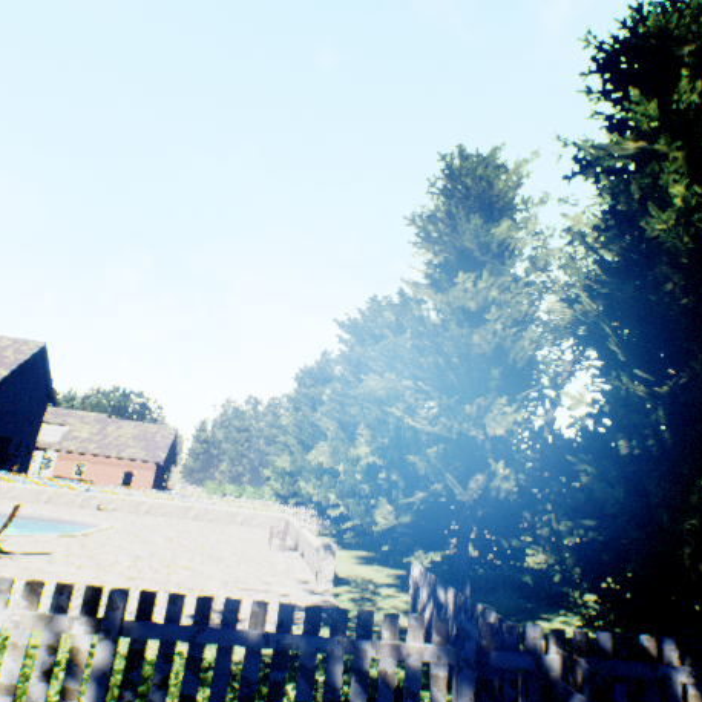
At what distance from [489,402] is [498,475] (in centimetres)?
186

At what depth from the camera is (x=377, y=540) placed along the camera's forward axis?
91.5ft

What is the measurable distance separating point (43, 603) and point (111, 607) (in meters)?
6.00

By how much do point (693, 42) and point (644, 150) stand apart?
216 centimetres

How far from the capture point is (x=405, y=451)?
12763 millimetres

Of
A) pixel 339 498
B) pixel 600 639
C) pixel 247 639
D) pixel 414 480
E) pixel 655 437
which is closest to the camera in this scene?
pixel 247 639

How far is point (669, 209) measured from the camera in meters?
6.73

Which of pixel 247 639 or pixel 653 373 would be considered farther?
pixel 653 373

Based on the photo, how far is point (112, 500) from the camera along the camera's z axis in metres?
25.7

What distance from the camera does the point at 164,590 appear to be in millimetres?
9812

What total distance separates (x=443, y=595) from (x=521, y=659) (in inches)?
166

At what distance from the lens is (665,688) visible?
4196mm

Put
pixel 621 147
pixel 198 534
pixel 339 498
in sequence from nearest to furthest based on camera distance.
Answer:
1. pixel 621 147
2. pixel 339 498
3. pixel 198 534

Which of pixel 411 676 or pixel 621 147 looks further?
pixel 621 147

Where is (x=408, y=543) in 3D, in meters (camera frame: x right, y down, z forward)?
(1.61, 5.42, 13.99)

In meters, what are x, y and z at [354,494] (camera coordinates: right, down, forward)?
(0.13, 5.36, 18.46)

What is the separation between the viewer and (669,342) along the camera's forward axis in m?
7.53

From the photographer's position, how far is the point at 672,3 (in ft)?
31.1

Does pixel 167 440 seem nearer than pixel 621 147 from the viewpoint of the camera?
No

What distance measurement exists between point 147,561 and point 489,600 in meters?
9.27

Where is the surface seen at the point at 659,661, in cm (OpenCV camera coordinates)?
(567, 570, 927)

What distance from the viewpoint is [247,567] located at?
1368cm

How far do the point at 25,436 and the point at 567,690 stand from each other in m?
46.4
